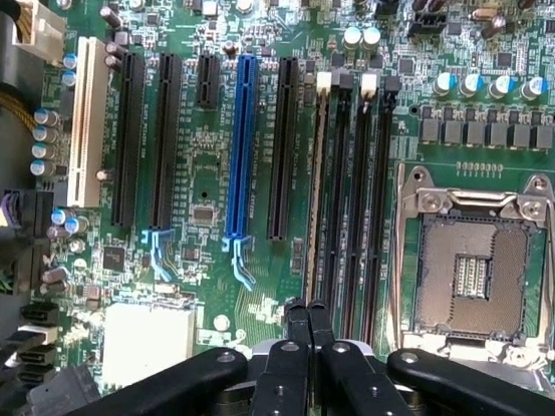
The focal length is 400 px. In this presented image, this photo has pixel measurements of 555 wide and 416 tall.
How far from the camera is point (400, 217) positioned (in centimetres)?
19.5

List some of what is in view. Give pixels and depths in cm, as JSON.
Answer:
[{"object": "ram", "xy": [315, 190], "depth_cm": 19.8}, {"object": "empty CPU socket", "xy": [477, 277], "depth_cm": 19.2}]

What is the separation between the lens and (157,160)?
0.660ft

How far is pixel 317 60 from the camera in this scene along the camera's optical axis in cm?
20.1

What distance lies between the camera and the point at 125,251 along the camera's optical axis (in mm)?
212

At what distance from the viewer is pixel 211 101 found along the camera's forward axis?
19.8 cm

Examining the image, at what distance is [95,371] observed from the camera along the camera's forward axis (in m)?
0.21

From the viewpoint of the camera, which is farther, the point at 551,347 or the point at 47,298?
the point at 47,298

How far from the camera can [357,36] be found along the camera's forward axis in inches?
7.47

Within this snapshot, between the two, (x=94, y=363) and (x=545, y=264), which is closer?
(x=545, y=264)

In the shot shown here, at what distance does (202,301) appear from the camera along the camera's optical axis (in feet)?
0.68

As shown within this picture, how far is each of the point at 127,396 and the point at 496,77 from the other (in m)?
0.20

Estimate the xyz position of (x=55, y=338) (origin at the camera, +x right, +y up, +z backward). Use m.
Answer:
(-0.123, -0.072, -0.216)

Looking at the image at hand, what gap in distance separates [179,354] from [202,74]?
0.14 metres

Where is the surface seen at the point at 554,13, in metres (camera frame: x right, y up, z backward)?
(0.134, 0.094, -0.189)

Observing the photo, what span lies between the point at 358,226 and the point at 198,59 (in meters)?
0.12

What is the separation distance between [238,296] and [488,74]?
0.547 ft
